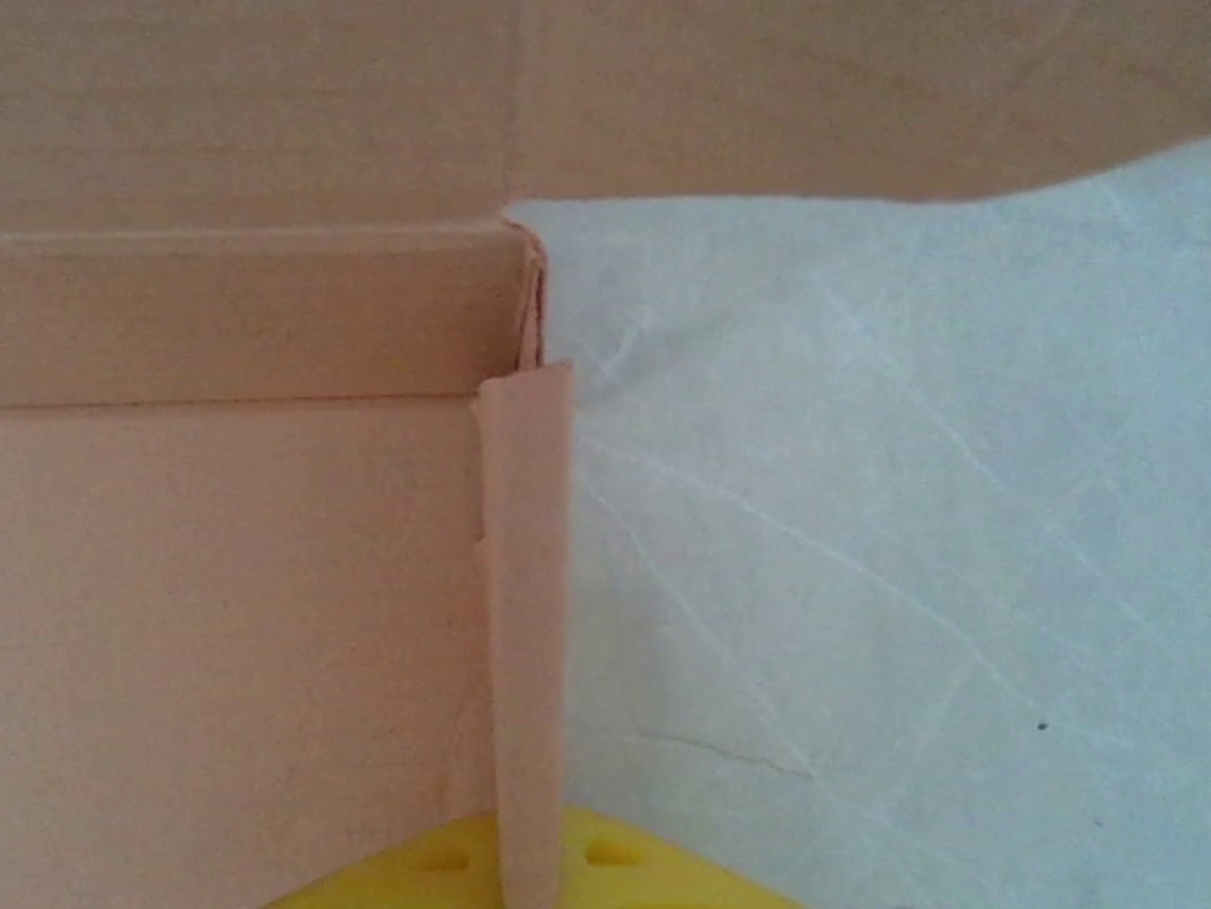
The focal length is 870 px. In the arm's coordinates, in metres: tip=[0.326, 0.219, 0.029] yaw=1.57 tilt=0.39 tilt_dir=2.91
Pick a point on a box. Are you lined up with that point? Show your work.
Box: at (177, 285)
Going straight down, the gripper lands at: (513, 802)
Gap right in the image ≈ -0.036 m
Gap up in the image ≈ 0.062 m
Image right, in the arm's axes = (cos(yaw), sin(yaw)) = (cos(1.57), sin(1.57)) = (0.001, 1.000)
Image up, in the arm's axes = (-sin(yaw), cos(yaw)) = (-1.000, 0.001)
Move = gap right × image right + gap up × image up = -0.036 × (0.001, 1.000) + 0.062 × (-1.000, 0.001) = (-0.062, -0.036) m
Goal = tip + move = (0.326, 0.219) + (-0.062, -0.036) = (0.264, 0.183) m
Length of the move = √((-0.062)² + (-0.036)²) = 0.072 m
Lined up (within 0.02 m)? 0.072 ≥ 0.02, so no
